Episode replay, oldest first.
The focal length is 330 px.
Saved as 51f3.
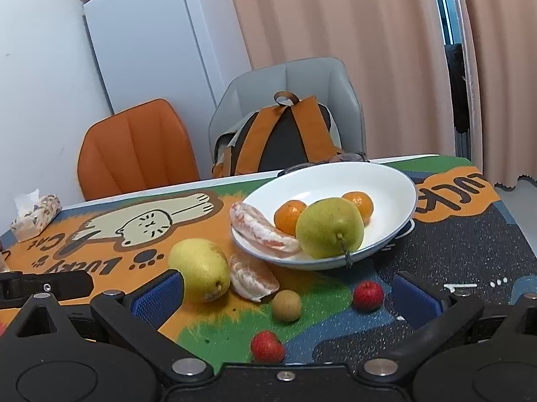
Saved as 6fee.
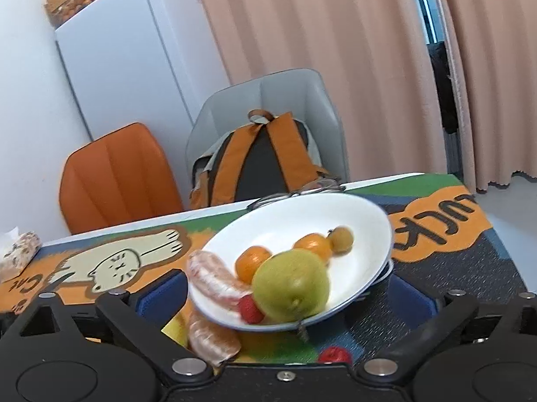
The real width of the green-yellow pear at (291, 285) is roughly 6.0 cm.
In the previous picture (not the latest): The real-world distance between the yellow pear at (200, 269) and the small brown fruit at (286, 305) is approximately 8.2 cm.
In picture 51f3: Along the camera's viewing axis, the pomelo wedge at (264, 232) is 32.4 cm out.
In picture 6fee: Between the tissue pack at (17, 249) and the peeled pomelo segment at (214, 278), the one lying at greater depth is the tissue pack.
